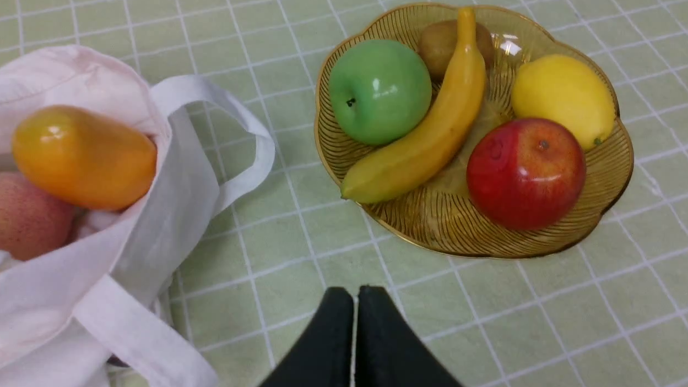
Operator: Point to an orange fruit. Don't guess: give 'none' if it isn't shown.
Robot: [81, 157]
Operator: Find the tablecloth and give the pixel. Don't guess: give 'none' if it isn't shown.
Robot: [300, 233]
Operator: depth from camera for the plate located at [487, 250]
In cm, please. Don't guess: give 'none' if it isn't shown.
Robot: The plate located at [487, 250] sits about 36.1 cm away.
Operator: Is a green apple visible? (yes/no)
Robot: Yes
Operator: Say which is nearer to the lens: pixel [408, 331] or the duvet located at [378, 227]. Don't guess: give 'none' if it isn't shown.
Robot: none
